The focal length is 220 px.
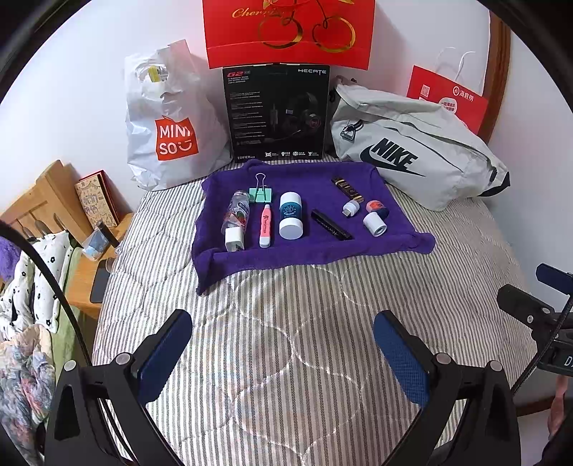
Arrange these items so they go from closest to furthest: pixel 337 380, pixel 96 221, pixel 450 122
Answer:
pixel 337 380 → pixel 450 122 → pixel 96 221

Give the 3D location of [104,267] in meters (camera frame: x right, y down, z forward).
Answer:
(-0.557, 0.058, 0.517)

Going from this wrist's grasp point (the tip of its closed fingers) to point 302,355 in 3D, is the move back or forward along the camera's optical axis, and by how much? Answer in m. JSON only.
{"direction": "forward", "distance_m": 0.114}

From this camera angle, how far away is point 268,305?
287 millimetres

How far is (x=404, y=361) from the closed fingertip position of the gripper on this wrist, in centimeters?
7.8

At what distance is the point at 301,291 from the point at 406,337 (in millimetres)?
223

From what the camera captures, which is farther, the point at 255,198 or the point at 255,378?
the point at 255,198

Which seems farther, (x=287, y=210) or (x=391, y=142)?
(x=391, y=142)

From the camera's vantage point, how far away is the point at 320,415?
7.78 inches

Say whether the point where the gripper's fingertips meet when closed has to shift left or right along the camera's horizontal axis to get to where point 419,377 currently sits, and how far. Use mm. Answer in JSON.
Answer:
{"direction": "right", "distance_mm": 51}

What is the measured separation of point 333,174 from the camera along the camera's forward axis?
43.0 cm

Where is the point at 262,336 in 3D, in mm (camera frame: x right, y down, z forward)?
(-26, 109, 261)

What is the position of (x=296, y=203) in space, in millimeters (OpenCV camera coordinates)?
(21, -73, 347)

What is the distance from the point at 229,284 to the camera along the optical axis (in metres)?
0.307

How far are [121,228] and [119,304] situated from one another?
50.0cm

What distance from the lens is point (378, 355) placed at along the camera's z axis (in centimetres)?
23.7

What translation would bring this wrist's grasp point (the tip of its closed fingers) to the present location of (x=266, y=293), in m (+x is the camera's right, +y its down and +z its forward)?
(-0.023, 0.026, 0.167)

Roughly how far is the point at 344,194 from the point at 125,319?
449mm

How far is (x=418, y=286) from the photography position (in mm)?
293

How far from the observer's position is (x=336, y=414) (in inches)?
7.74

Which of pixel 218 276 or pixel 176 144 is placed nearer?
pixel 218 276

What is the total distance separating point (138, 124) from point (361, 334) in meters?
0.533

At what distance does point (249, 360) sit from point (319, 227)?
232mm

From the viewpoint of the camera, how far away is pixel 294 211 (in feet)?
1.099

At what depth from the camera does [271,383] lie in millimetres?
225

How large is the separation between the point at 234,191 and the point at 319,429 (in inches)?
16.35

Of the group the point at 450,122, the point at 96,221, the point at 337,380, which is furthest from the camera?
the point at 96,221
